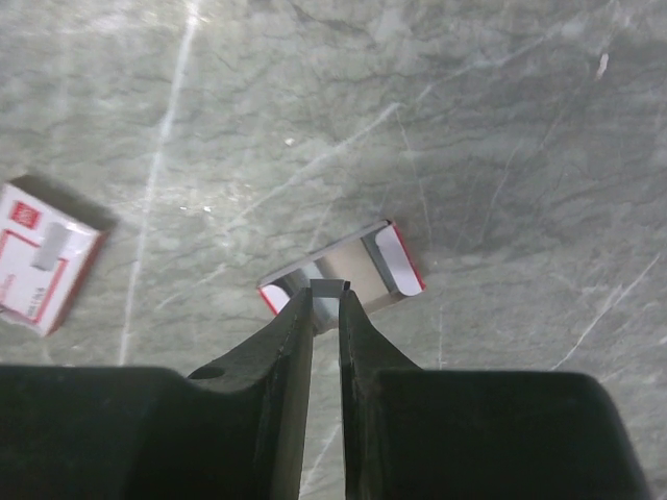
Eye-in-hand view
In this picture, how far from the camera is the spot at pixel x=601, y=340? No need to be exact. It's about 9 inches away.
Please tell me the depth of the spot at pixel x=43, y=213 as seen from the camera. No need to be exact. About 7 inches from the camera.
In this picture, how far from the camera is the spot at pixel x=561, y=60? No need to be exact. Roughly 6 inches from the viewpoint.
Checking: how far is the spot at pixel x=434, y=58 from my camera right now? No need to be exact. Maybe 6 inches.
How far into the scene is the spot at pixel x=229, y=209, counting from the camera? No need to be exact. It's 7 inches away.
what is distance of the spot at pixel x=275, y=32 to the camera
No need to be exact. The depth is 6 inches.
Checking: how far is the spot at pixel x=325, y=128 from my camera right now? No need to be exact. It's roughly 7 inches from the lens.
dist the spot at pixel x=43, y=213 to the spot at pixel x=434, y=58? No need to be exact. Close to 7 inches.
